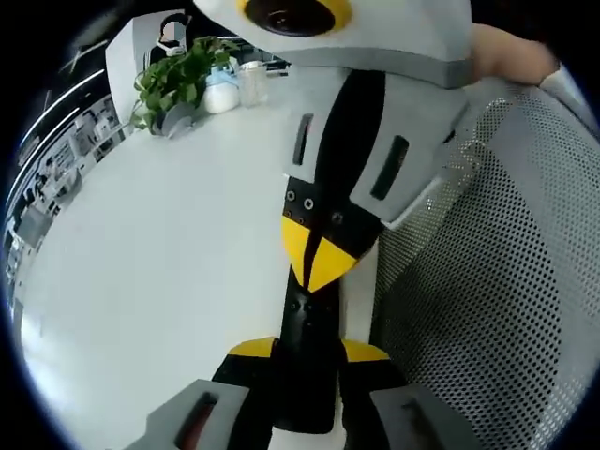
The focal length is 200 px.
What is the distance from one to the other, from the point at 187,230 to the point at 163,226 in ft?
0.14

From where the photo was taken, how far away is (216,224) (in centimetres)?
20.2

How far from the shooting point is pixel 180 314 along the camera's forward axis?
141 mm

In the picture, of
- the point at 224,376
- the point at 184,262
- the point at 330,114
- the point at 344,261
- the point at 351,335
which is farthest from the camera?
the point at 184,262

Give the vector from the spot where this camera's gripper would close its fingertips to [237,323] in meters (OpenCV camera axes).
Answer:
(-0.055, 0.020, 0.017)

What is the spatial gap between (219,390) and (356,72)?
0.455 feet

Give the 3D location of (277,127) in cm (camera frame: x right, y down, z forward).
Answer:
(-6.1, -21.4, 34.9)

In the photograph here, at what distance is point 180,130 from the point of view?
1.424 ft

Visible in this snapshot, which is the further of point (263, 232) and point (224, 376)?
point (263, 232)

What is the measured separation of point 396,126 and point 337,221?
0.184 feet

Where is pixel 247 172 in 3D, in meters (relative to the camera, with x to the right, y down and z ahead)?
(-0.085, -0.087, 0.255)

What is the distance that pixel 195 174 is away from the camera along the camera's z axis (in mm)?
261

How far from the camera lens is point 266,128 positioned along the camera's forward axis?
351 mm

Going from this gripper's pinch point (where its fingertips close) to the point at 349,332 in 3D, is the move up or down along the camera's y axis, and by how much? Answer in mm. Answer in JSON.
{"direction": "down", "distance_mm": 24}

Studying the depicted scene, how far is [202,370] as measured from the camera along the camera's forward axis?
0.375 ft

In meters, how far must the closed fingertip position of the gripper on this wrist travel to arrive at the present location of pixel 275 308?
0.04

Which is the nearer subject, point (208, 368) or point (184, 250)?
point (208, 368)

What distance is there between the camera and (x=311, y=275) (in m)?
0.13

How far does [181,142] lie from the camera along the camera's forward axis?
0.36 metres

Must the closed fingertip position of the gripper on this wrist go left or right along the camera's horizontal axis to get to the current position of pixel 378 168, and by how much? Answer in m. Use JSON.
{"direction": "right", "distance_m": 0.032}

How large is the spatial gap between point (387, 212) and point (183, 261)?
0.19 m

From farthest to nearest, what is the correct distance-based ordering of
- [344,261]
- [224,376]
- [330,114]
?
[344,261] > [330,114] > [224,376]

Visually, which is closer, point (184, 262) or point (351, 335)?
point (351, 335)

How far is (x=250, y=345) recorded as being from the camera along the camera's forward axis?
9.2cm

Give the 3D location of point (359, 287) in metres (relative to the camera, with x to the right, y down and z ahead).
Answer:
(0.044, 0.044, 0.162)

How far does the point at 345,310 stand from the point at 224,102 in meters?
0.66

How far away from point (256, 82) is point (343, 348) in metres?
0.65
